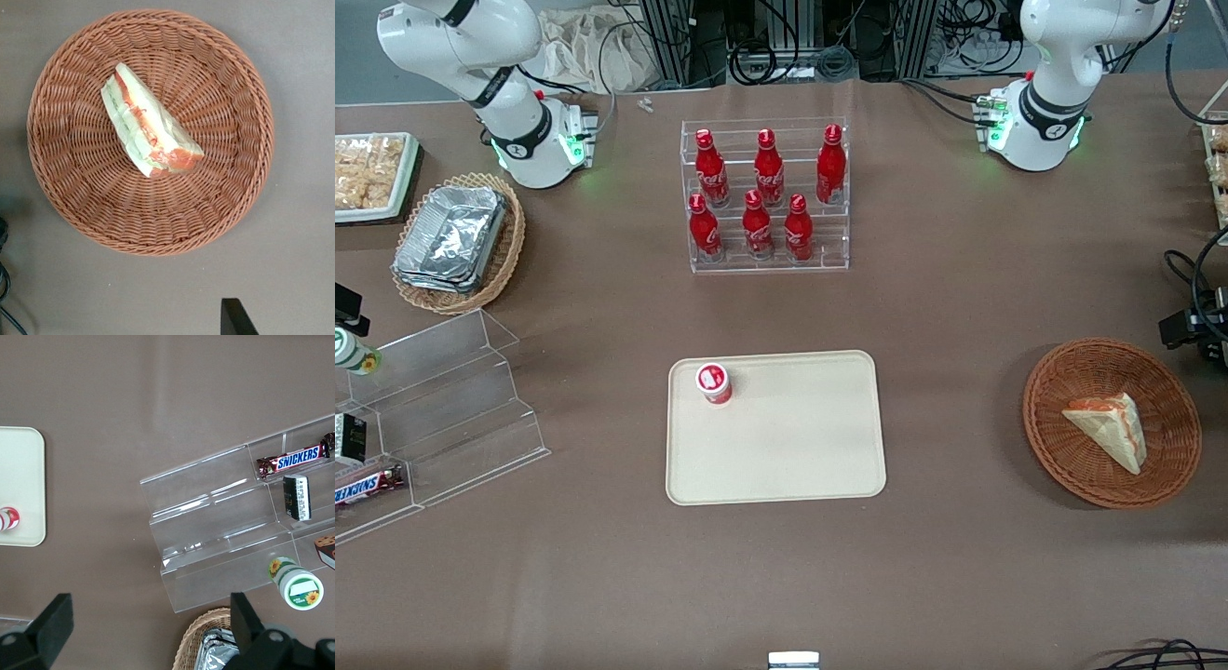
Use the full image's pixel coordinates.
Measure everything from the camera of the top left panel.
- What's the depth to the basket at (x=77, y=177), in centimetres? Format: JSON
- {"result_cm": 50.9}
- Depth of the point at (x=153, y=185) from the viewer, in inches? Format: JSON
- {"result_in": 20.1}
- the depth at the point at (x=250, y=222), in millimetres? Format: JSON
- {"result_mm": 525}
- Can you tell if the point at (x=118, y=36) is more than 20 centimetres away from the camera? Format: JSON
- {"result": true}
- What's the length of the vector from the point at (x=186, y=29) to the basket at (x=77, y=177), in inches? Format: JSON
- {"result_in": 9.3}
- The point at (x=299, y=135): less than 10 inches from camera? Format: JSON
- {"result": false}
